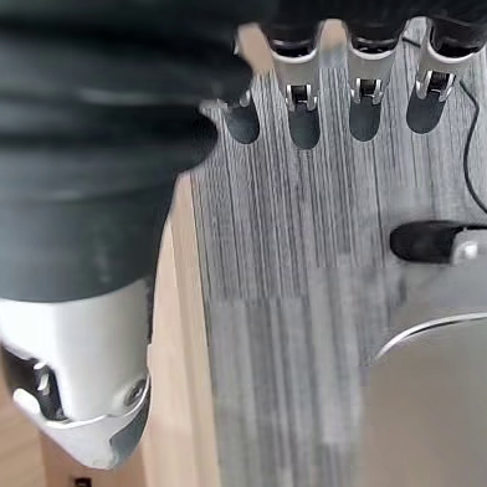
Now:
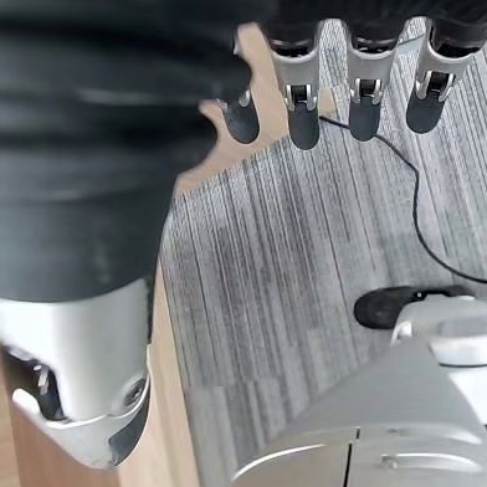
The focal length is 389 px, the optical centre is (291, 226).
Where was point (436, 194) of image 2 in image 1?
out of view
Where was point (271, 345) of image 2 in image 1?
[297, 265]
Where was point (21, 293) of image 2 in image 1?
on the gripper
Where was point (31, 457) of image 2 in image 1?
hidden
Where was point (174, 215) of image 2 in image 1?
hidden
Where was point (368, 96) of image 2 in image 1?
on the gripper
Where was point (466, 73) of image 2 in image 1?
out of view
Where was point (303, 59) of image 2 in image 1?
on the gripper
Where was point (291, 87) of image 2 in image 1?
on the gripper
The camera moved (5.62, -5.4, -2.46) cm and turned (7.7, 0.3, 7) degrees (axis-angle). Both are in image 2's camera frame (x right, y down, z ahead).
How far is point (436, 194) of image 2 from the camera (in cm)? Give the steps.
Match in image 1: out of view, so can't triangulate
Depth by eye ≈ 62.3 cm
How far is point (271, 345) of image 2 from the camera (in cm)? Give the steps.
Match in image 1: (297, 265)
Lens distortion: small
Without the rotation = (297, 265) rotated by (-7.7, -0.3, -7) degrees = (303, 318)
Parallax in x = 303 - 271 = 32 px
Pixels from centre = 303 - 291 = 12 px
Depth = (focal length × move right - pixels from centre × move ahead) / parallax = (389 × 5.62 - 12 × (-2.46)) / 32 = (2186.18 - (-29.52)) / 32 = 2215.7 / 32 = 69.2 cm
